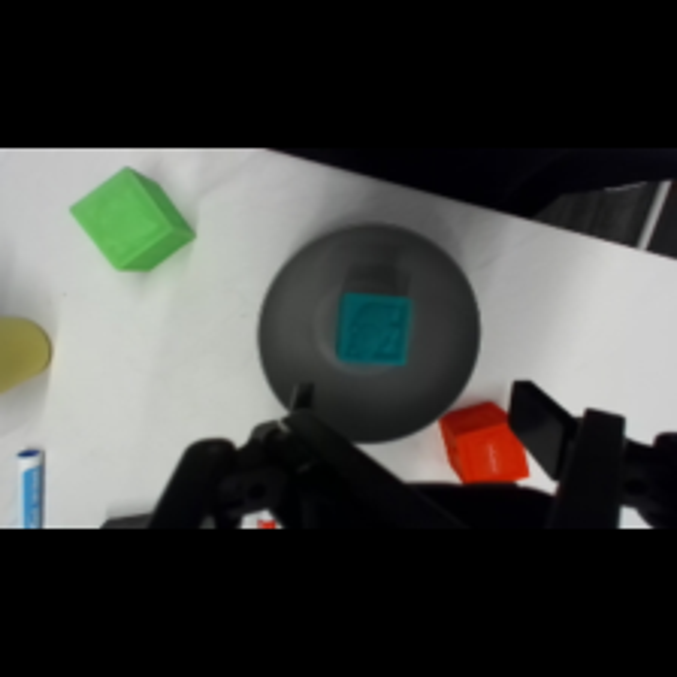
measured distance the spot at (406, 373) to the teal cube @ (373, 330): 76 mm
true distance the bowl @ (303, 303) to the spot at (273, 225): 76 mm
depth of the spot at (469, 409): 355 mm
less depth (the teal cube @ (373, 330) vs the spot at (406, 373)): The teal cube @ (373, 330)
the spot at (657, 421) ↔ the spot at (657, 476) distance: 369 mm
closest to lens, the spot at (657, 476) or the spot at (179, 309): The spot at (657, 476)
